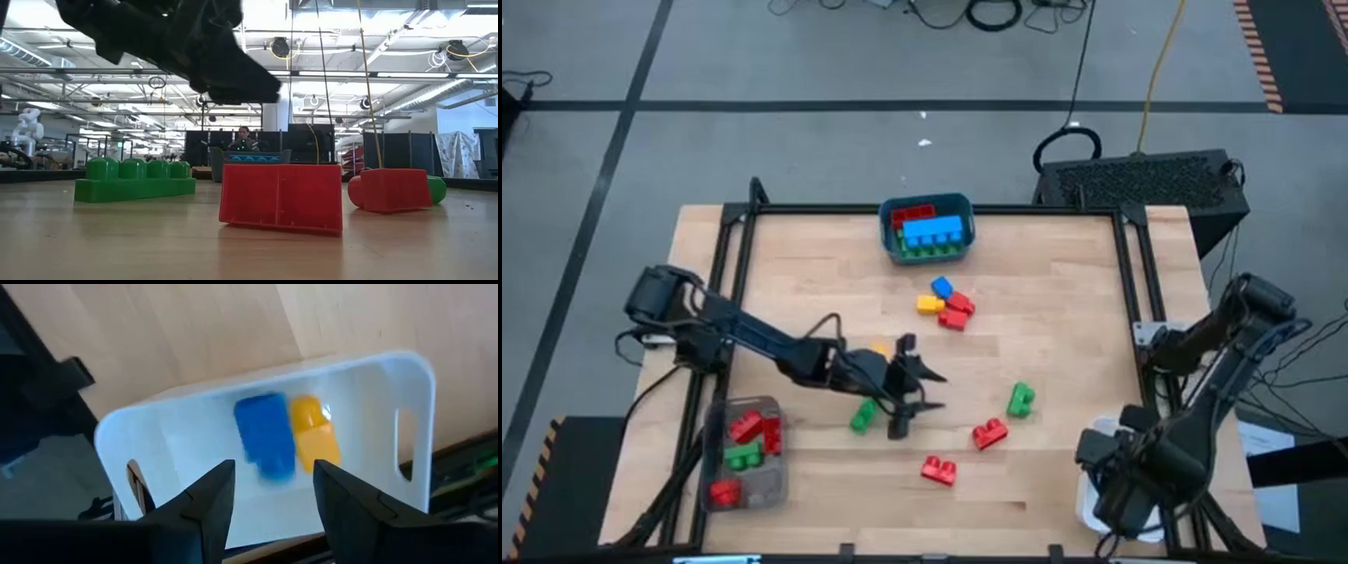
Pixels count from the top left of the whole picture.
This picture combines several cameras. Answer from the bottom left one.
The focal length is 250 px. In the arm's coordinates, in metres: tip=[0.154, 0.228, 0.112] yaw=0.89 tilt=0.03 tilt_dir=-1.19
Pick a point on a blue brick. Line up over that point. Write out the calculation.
Blue brick: at (264, 436)
Spot straight below the gripper: (267, 413)
Offset right in the image: about -0.002 m
Offset up in the image: about -0.017 m
Image right, in the arm's axes = (cos(yaw), sin(yaw)) = (cos(0.89), sin(0.89)) = (0.629, 0.777)
Image up, in the arm's axes = (-sin(yaw), cos(yaw)) = (-0.777, 0.629)
Move = offset right * image right + offset up * image up = -0.002 * (0.629, 0.777) + (-0.017) * (-0.777, 0.629) = (0.012, -0.012) m
Goal = tip + move = (0.154, 0.228) + (0.012, -0.012) = (0.166, 0.216) m
Distance to move = sqrt(0.012^2 + (-0.012)^2) = 0.017 m
Lined up already (within 0.02 m)? 0.017 < 0.02, so yes
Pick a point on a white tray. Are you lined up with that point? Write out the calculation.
White tray: at (405, 376)
Spot straight below the gripper: (267, 413)
Offset right in the image: about 0.083 m
Offset up in the image: about 0.028 m
Image right, in the arm's axes = (cos(yaw), sin(yaw)) = (cos(0.89), sin(0.89)) = (0.629, 0.777)
Image up, in the arm's axes = (-sin(yaw), cos(yaw)) = (-0.777, 0.629)
Move = offset right * image right + offset up * image up = 0.083 * (0.629, 0.777) + 0.028 * (-0.777, 0.629) = (0.030, 0.082) m
Goal = tip + move = (0.154, 0.228) + (0.030, 0.082) = (0.184, 0.310) m
Distance to move = sqrt(0.030^2 + 0.082^2) = 0.087 m
Lined up (within 0.02 m)? 0.087 >= 0.02, so no
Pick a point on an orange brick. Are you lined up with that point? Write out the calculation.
Orange brick: at (316, 432)
Spot straight below the gripper: (267, 413)
Offset right in the image: about 0.040 m
Offset up in the image: about -0.023 m
Image right, in the arm's axes = (cos(yaw), sin(yaw)) = (cos(0.89), sin(0.89)) = (0.629, 0.777)
Image up, in the arm's axes = (-sin(yaw), cos(yaw)) = (-0.777, 0.629)
Move = offset right * image right + offset up * image up = 0.040 * (0.629, 0.777) + (-0.023) * (-0.777, 0.629) = (0.043, 0.017) m
Goal = tip + move = (0.154, 0.228) + (0.043, 0.017) = (0.197, 0.245) m
Distance to move = sqrt(0.043^2 + 0.017^2) = 0.046 m
Lined up (within 0.02 m)? 0.046 >= 0.02, so no
